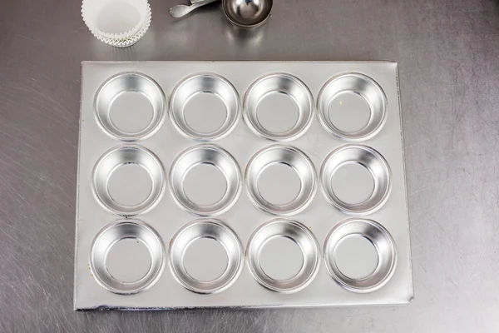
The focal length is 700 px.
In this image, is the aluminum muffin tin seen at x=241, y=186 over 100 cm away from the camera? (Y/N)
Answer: N
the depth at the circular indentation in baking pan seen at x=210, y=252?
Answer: 74.0 cm
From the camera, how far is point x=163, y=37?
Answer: 78.5 cm
